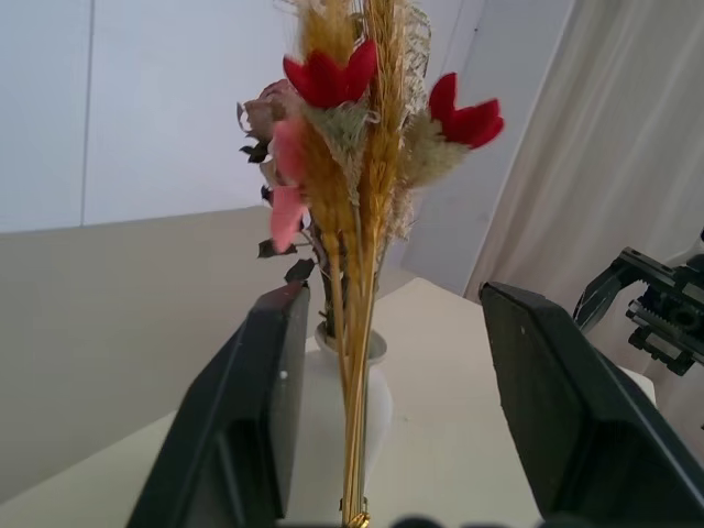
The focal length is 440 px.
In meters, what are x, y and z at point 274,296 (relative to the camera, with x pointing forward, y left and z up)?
(0.090, 0.016, -0.006)

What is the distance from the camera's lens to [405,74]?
0.113 m

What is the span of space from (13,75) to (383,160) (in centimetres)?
57.4

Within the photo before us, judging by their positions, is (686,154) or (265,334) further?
(686,154)

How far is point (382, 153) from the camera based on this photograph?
114 mm

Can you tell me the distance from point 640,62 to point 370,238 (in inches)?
55.00

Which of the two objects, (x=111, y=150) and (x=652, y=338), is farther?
(x=111, y=150)

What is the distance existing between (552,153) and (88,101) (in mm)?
1214

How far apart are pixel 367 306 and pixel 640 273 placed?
0.744ft

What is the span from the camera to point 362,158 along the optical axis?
4.48 inches

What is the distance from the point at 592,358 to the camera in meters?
0.068

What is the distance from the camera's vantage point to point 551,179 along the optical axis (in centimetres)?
129.5

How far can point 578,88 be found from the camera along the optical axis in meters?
1.236

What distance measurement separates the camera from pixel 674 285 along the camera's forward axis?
25.3 cm

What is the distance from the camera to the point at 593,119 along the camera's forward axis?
4.063 feet

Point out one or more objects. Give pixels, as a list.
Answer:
- stems (359,362)

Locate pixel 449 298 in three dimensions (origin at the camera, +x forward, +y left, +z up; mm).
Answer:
(795, -178, -59)

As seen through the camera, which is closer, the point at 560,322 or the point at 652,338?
the point at 560,322
